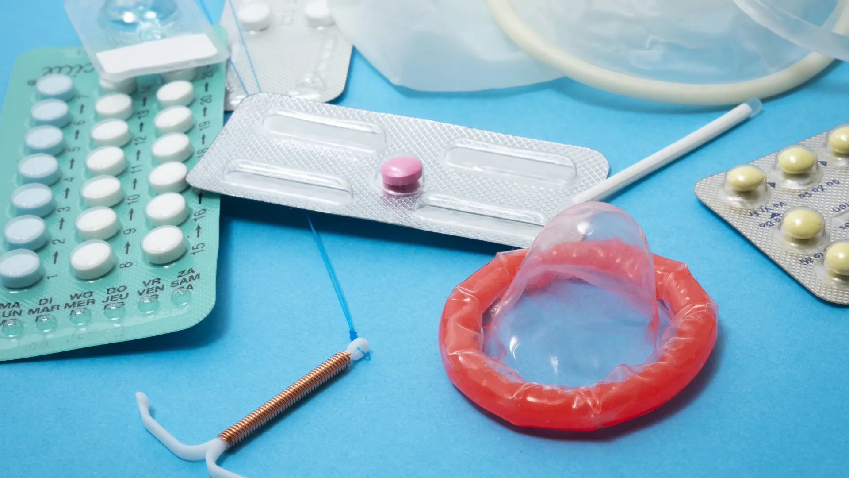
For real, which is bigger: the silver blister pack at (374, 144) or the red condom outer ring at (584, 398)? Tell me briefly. In real life, the silver blister pack.
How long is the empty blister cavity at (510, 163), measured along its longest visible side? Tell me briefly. 2.2 centimetres or so.
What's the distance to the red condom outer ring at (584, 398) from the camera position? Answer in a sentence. The depth is 17.4 centimetres.
